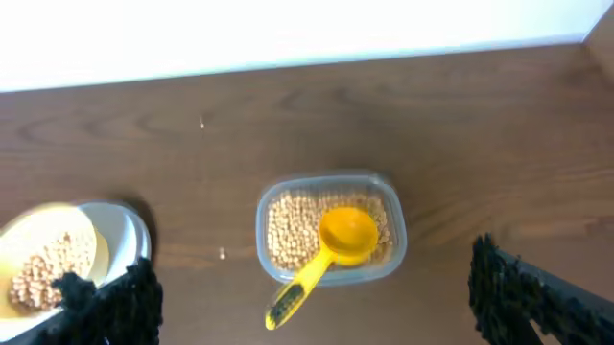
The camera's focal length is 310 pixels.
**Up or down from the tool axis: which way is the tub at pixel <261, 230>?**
down

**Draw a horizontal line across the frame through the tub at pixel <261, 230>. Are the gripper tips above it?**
no

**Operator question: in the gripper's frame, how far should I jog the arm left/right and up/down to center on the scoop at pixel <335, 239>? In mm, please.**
right 33 millimetres, down 139 millimetres

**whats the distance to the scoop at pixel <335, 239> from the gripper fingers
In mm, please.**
253 millimetres

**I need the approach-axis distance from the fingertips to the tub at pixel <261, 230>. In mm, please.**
212 millimetres

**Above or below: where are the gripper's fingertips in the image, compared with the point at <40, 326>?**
above

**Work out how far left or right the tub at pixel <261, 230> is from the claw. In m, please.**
left 0.048 metres

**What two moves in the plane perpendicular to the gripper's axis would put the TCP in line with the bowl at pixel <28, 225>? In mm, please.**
left 312 millimetres, down 129 millimetres

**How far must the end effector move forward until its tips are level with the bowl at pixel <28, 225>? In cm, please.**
21.6 centimetres

